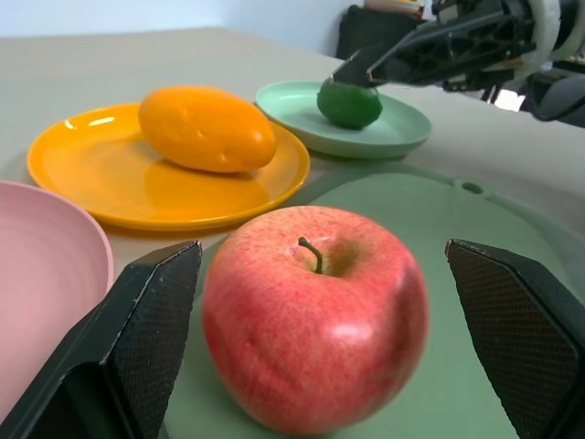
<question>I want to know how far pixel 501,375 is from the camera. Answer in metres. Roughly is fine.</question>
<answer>The depth is 0.08 m.</answer>
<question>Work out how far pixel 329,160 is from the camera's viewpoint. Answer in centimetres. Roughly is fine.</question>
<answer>The depth is 32 cm.</answer>
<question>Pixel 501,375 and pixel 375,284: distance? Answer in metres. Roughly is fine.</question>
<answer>Roughly 0.04 m.</answer>
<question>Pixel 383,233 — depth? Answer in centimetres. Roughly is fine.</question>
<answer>13 cm or so.</answer>
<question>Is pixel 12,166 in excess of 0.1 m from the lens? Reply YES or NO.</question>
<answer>YES</answer>
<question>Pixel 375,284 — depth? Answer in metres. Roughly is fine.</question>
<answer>About 0.11 m.</answer>
